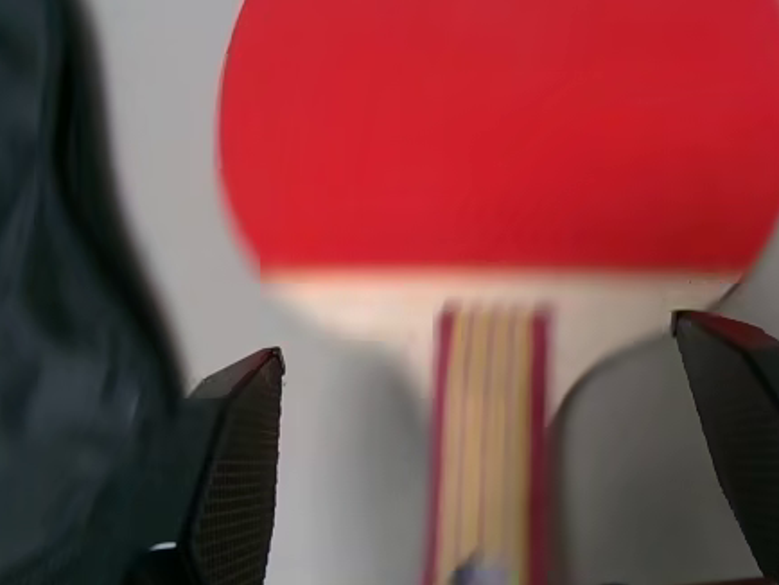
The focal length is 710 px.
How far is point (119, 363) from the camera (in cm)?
17.9
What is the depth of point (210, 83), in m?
0.201
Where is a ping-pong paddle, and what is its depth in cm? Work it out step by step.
Position in the image: (512, 101)
Edge pixels: (250, 246), (761, 246)
Apparent span = 761 - 250 = 511 px
True span ≈ 13.2 cm
Depth = focal length · true span / apparent span = 710 · 13.2 / 511 = 18.3 cm
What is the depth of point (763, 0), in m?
0.192
